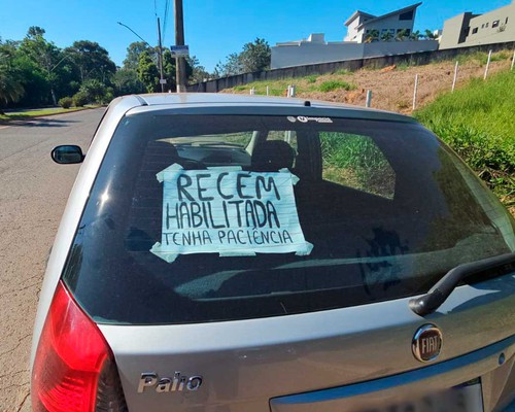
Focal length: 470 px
Q: I need the actual distance from the white paper sign at <229, 212> to the chrome badge at <168, 382>, not the on-screen one.
A: Best guess: 41.2 cm.
Q: Compute the depth of the white paper sign at <229, 212> in camera coordinates.
A: The white paper sign at <229, 212> sits about 114.4 cm away.
Q: What depth does the camera see the chrome badge at <168, 382> at?
A: Estimated at 106.4 cm.
Q: Give the 3D distance separating the surface at <144, 127> and the surface at <11, 347>.
A: Around 89.3 cm, point to point.
Q: Identify the one closer to the camera: the surface at <330, 270> or the surface at <11, 347>.
A: The surface at <330, 270> is in front.
Q: What depth does the camera see the surface at <144, 127> at?
A: I'd estimate 117.7 cm.
Q: How far into the scene is the surface at <277, 230>, counting from the camera?
A: 114.7 cm.
